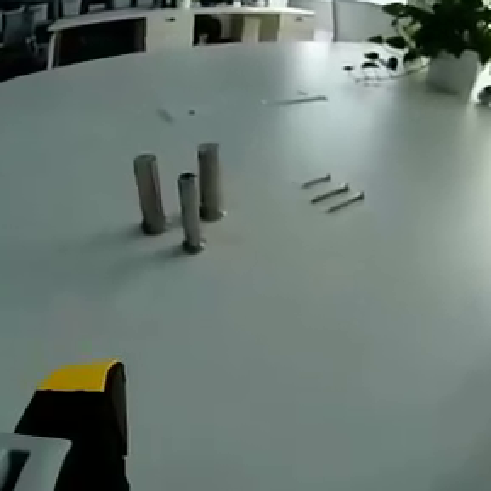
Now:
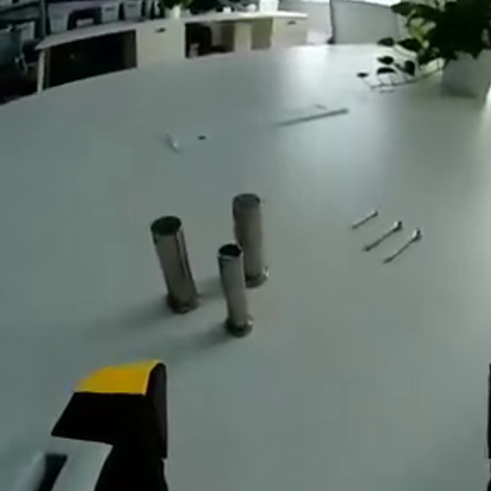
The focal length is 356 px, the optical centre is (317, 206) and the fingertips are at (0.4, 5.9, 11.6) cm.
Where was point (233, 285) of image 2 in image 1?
[189, 210]
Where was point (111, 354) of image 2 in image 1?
[89, 262]
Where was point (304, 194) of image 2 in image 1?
[272, 160]
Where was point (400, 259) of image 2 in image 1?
[341, 213]
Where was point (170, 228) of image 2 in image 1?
[147, 163]
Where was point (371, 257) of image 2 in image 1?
[316, 209]
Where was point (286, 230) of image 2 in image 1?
[248, 184]
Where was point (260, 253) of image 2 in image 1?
[217, 190]
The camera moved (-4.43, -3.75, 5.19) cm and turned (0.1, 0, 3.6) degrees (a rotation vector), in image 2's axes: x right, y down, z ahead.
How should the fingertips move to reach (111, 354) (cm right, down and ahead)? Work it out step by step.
Match in image 1: (89, 262)
Lens distortion: too large to triangulate
Depth by eye: about 18.3 cm
Right of the camera: about -13.0 cm
Down from the camera: about 9.4 cm
Offset = (right, down, depth) - fingertips = (-13.0, 9.4, 18.3) - (0.4, 5.9, 11.6) = (-13.4, 3.5, 6.7) cm
Would the fingertips close on that exact spot? no
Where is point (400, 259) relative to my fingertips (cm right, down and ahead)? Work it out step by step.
Match in image 1: (341, 213)
Lens distortion: small
Without the rotation = (341, 213) rotated by (-0.1, 0, -3.6) degrees = (341, 212)
Shift in x = 341 - 400 = -59 px
Pixels from centre = 341 - 317 = 24 px
Depth = (focal length * move right - pixels from centre * move ahead) / shift = (356 * (-4.43) - 24 * 5.19) / (-59) = (-1577.08 - 124.56) / (-59) = -1701.64 / (-59) = 28.8 cm
Right of the camera: about 6.9 cm
Down from the camera: about 4.4 cm
Offset = (right, down, depth) - fingertips = (6.9, 4.4, 28.8) - (0.4, 5.9, 11.6) = (6.5, -1.5, 17.2) cm
Would the fingertips close on that exact spot? no
